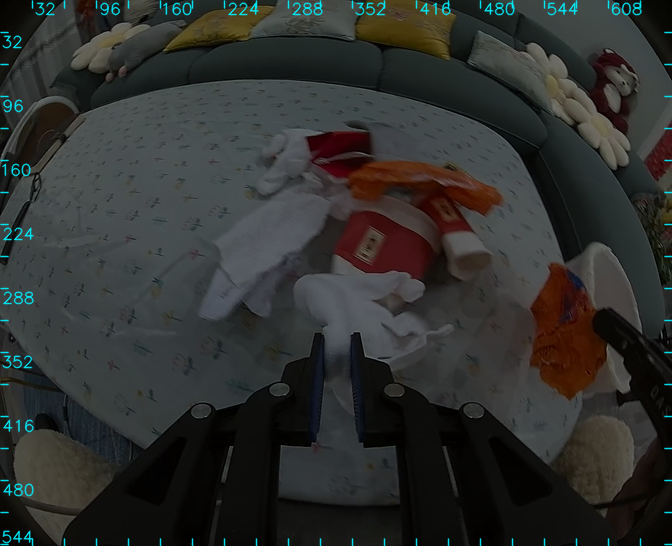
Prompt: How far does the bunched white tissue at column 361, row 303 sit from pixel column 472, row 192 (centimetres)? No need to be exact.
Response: ~13 cm

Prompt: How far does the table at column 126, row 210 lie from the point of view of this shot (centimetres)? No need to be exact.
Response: ~23 cm

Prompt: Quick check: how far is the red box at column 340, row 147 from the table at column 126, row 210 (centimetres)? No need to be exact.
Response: ~26 cm

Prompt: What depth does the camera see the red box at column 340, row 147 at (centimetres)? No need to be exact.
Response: ~24 cm

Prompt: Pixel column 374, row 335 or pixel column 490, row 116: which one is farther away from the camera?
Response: Pixel column 490, row 116

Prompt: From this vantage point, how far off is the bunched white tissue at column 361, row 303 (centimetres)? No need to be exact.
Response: ~14 cm

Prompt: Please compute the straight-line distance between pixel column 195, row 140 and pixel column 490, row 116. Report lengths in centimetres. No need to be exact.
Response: ~91 cm

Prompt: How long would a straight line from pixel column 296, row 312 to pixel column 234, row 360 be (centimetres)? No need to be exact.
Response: ~6 cm

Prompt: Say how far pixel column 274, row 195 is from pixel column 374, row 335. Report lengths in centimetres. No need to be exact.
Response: ~19 cm

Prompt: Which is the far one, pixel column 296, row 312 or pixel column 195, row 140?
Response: Pixel column 195, row 140

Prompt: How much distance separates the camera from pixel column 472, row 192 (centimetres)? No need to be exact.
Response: ~17 cm

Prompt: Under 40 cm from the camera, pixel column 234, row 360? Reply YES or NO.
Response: YES

